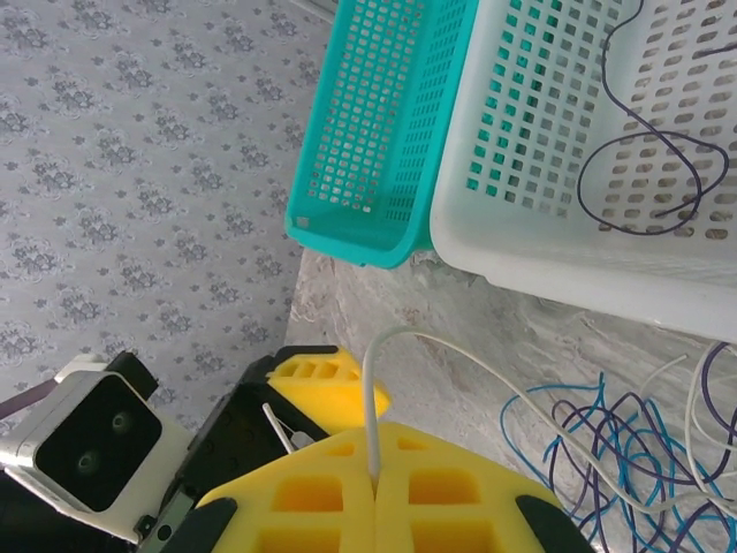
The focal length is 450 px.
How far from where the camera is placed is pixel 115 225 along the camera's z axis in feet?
2.132

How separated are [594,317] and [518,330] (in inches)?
2.42

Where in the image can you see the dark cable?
(645, 173)

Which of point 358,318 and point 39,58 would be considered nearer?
point 358,318

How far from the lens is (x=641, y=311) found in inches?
6.43

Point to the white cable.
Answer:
(371,403)

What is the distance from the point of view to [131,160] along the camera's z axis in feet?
2.151

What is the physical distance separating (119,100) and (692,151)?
2.279 feet

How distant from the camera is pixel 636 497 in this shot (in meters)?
0.249

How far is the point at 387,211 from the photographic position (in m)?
0.522

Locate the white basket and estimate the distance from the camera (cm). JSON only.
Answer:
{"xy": [576, 277], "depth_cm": 18.8}

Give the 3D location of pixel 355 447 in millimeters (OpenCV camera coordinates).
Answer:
(-3, 31, 80)

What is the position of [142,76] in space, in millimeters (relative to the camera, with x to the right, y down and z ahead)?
(-335, -295, 654)

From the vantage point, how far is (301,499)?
0.238 ft

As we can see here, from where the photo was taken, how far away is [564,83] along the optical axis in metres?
0.289

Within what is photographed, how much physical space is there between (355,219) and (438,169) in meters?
0.242

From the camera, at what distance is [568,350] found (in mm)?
300

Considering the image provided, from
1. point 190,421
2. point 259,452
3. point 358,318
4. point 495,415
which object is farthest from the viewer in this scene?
point 190,421

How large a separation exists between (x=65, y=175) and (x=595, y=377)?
2.251 ft

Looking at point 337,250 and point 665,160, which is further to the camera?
point 337,250
